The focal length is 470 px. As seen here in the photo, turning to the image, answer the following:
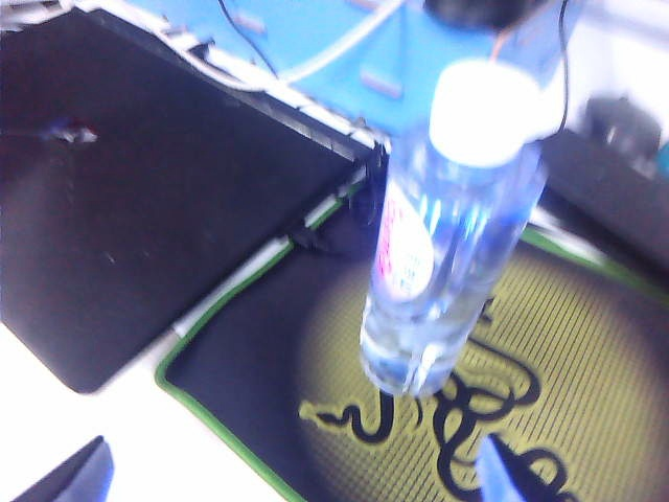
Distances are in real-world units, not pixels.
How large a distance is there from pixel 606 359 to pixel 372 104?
0.876 ft

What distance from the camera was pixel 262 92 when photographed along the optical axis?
0.425 metres

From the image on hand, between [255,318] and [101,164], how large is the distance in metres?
0.169

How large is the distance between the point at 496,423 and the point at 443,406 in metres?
0.029

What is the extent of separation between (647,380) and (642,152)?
8.55 inches

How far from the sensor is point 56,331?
26.9cm

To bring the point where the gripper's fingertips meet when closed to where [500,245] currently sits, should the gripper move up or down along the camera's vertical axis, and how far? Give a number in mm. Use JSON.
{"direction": "up", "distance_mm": 39}

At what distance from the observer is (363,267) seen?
1.089 feet

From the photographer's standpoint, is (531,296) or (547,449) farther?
(531,296)

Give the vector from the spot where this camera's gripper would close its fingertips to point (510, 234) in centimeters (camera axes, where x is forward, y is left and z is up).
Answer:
(7.5, -7.0, 4.2)

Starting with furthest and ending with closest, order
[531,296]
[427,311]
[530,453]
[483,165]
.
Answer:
[531,296]
[530,453]
[427,311]
[483,165]

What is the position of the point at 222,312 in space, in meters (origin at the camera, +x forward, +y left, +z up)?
(0.301, 0.075, -0.040)

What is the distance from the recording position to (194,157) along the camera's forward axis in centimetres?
36.0

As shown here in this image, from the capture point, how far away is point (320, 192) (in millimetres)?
347

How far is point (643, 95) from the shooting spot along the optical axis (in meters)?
0.456

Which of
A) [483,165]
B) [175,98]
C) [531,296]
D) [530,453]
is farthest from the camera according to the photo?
[175,98]

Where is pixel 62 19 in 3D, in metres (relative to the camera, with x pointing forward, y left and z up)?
(0.484, 0.283, 0.234)

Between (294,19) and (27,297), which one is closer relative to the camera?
(27,297)

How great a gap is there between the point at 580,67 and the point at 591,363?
0.325m

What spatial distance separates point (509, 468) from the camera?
0.084m

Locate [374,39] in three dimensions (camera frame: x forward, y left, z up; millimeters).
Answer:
(377, -27, 166)

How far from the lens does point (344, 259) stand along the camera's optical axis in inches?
13.18

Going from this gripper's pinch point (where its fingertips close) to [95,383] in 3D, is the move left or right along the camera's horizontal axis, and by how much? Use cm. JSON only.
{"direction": "left", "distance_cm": 12.0}

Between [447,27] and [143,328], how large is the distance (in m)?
0.280

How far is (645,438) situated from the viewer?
0.259 metres

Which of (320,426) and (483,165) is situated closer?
(483,165)

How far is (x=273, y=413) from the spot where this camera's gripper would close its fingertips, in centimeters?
17.8
